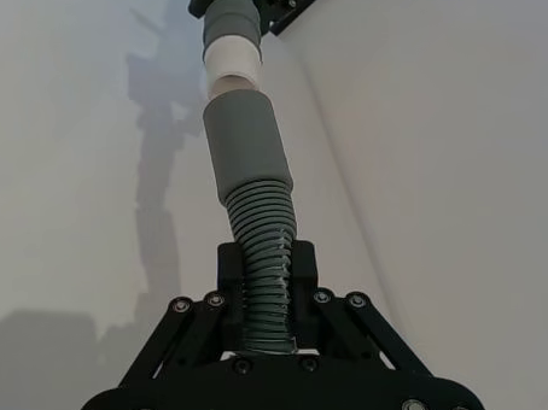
### Say the depth of the spot at pixel column 45, row 399. In cm, please.
approx. 21.7 cm

### Who's farther from the camera here, the spot at pixel column 10, row 85 or the spot at pixel column 363, row 6?
the spot at pixel column 363, row 6

### I want to know how far the spot at pixel column 0, row 303 is from the camera. In cm, please.
approx. 22.6 cm

